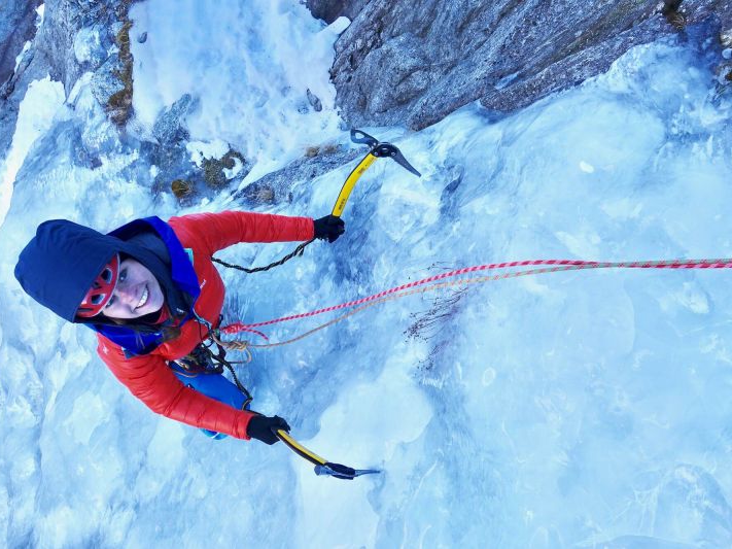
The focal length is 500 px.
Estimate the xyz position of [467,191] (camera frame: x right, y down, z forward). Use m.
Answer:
(0.79, -0.65, 3.84)

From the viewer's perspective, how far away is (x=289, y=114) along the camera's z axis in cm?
698

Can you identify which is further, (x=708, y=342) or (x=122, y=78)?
(x=122, y=78)

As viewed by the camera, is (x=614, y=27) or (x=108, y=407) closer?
(x=614, y=27)

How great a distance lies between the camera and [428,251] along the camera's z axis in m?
3.75

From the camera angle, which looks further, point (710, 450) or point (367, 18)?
point (367, 18)

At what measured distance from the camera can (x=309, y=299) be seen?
15.0ft

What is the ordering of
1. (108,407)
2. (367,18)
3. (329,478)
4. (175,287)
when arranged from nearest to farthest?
(175,287)
(329,478)
(108,407)
(367,18)

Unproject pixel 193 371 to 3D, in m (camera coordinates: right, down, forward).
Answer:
(-1.37, 0.77, 3.94)

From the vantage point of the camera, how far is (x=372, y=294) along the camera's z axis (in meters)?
4.02

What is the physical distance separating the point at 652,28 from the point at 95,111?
706cm

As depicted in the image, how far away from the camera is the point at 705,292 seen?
8.62 ft

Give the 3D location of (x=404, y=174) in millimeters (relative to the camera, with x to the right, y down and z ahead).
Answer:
(325, -852, 4228)

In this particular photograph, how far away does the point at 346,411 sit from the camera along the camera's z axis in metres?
3.72

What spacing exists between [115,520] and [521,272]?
15.1ft

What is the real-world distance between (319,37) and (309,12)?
56 cm

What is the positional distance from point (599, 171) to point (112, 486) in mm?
5303

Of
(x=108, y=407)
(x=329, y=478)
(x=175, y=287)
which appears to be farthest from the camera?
(x=108, y=407)

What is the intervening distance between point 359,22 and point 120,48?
3.47 metres

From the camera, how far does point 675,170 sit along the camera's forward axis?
2961mm

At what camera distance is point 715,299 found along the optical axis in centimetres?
260

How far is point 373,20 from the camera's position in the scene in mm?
6293

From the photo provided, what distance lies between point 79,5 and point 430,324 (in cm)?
737
